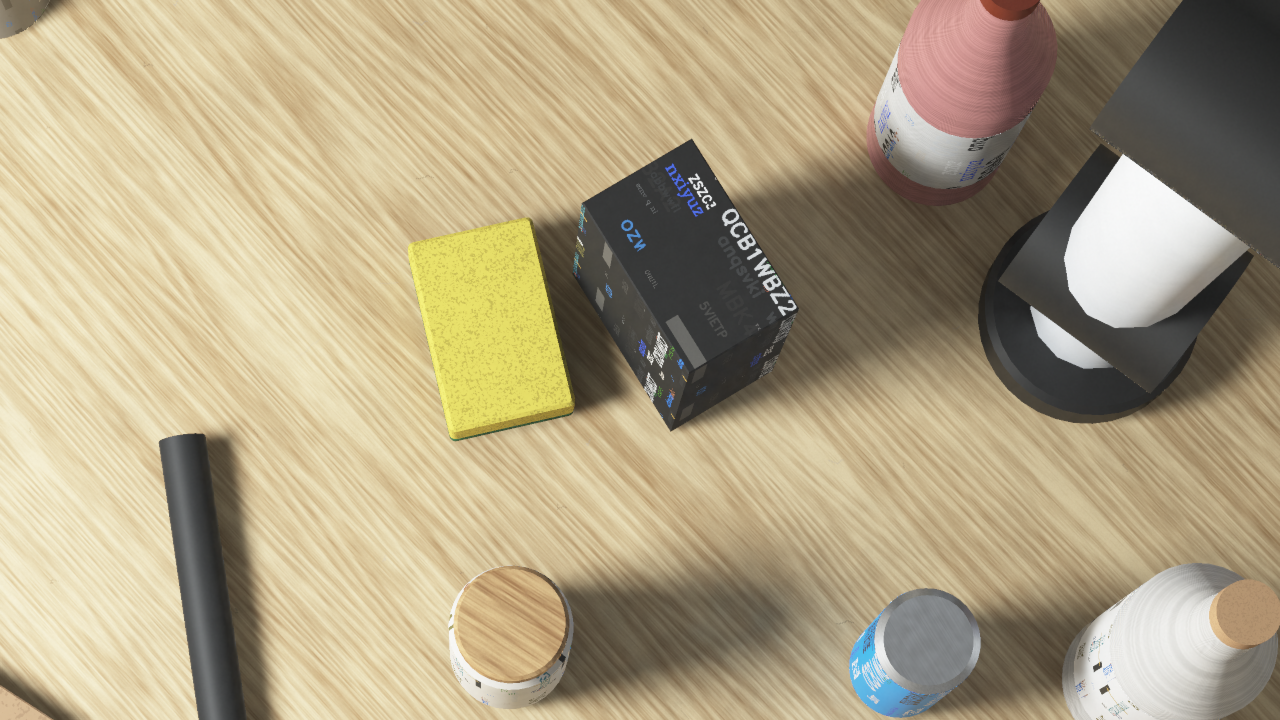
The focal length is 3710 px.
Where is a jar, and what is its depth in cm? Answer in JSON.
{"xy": [510, 636], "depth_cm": 183.6}
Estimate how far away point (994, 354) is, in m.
1.979
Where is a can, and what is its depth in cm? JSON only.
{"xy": [914, 653], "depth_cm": 183.8}
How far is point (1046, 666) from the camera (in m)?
1.975
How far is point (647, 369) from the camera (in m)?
1.941
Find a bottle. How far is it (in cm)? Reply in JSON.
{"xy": [1176, 649], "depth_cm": 175.2}
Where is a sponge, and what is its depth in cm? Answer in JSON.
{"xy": [491, 329], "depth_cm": 196.2}
